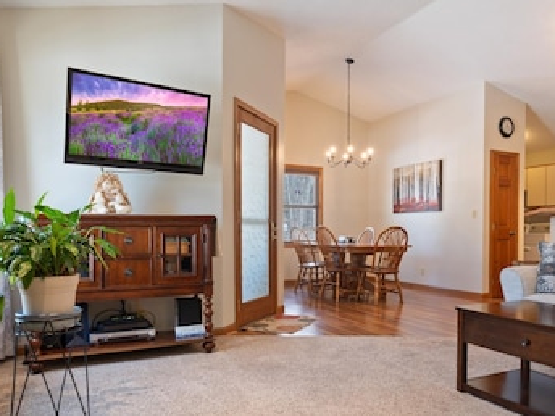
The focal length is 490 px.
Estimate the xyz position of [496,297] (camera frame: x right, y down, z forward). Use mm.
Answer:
(2798, 1146, 6046)

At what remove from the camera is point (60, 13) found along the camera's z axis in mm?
3999

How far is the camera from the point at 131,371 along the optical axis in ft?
10.0

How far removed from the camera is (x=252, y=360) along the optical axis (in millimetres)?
3284

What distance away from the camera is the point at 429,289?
691 cm

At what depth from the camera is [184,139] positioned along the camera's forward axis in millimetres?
3872

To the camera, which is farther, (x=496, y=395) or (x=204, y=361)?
(x=204, y=361)

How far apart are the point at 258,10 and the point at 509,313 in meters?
3.36

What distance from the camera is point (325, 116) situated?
8190 millimetres

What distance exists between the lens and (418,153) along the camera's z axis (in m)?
7.30

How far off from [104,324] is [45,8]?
7.92ft

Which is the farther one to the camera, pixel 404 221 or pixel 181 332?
pixel 404 221

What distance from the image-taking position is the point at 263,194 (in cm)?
496

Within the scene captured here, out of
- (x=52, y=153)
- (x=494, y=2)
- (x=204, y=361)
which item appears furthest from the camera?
(x=494, y=2)

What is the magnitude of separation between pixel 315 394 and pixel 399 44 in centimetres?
458

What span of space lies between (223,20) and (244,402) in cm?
308

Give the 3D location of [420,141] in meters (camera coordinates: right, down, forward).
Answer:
(2.13, -0.97, 7.29)

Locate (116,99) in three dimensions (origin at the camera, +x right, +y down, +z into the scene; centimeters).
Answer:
(-110, -74, 361)

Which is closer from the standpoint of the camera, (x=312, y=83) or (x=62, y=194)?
(x=62, y=194)

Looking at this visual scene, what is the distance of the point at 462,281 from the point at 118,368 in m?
4.74

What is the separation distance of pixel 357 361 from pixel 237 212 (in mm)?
1771

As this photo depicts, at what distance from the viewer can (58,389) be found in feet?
9.06

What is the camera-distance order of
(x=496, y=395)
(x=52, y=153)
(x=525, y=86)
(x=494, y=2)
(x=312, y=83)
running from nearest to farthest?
(x=496, y=395)
(x=52, y=153)
(x=494, y=2)
(x=525, y=86)
(x=312, y=83)
